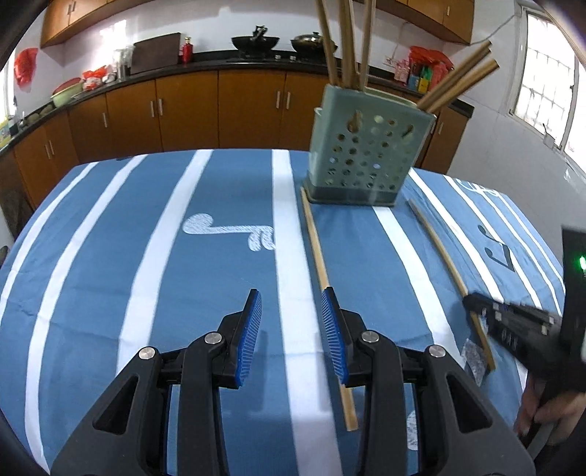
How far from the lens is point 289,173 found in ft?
1.051

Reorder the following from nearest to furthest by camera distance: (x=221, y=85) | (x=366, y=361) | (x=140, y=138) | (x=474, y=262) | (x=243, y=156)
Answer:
(x=366, y=361), (x=474, y=262), (x=243, y=156), (x=221, y=85), (x=140, y=138)

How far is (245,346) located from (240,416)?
7.8 centimetres

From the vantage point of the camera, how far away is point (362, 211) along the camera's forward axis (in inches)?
10.92

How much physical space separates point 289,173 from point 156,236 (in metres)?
0.203

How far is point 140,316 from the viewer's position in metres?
0.145

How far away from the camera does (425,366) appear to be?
6.3cm

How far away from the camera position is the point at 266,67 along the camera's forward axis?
978mm

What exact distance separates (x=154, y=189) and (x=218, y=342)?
267mm

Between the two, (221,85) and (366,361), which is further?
(221,85)

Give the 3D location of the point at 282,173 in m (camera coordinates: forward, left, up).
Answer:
(0.320, 0.014, 0.094)

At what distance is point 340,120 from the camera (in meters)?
0.200

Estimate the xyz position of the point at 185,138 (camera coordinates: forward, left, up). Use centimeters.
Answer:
(118.6, 65.9, 61.3)

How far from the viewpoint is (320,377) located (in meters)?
0.136

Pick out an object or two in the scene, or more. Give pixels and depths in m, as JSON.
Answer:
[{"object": "blue striped tablecloth", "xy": [147, 238], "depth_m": 0.203}, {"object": "green perforated utensil holder", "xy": [368, 154], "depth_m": 0.235}]

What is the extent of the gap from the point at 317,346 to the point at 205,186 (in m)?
0.234

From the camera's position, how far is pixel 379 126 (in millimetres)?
206

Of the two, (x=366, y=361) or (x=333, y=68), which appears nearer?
(x=366, y=361)
